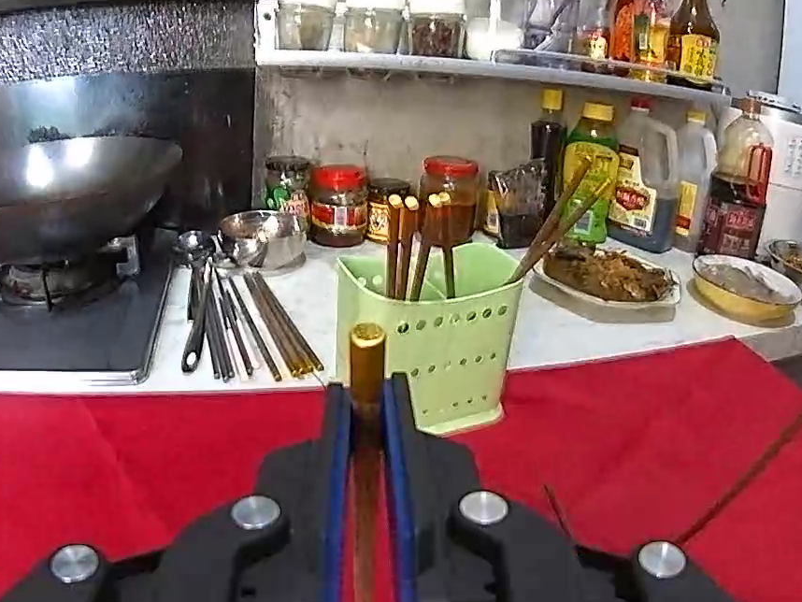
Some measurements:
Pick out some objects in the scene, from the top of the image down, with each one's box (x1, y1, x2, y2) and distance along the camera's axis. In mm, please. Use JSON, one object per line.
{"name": "plastic oil bottle", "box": [608, 96, 680, 252], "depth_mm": 920}
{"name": "plastic oil bottle", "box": [562, 101, 619, 245], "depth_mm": 915}
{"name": "glass jar", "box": [264, 155, 312, 234], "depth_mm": 849}
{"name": "glass jar", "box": [420, 155, 481, 247], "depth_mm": 872}
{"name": "glass jar", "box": [309, 165, 369, 248], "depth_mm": 860}
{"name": "glass jar", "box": [366, 178, 412, 244], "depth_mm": 898}
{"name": "metal bowl", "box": [219, 210, 307, 271], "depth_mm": 774}
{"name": "green plastic basket", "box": [337, 243, 523, 434], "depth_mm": 445}
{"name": "plate of food", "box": [534, 245, 680, 322], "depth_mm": 723}
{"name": "plate of food", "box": [694, 254, 802, 323], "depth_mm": 687}

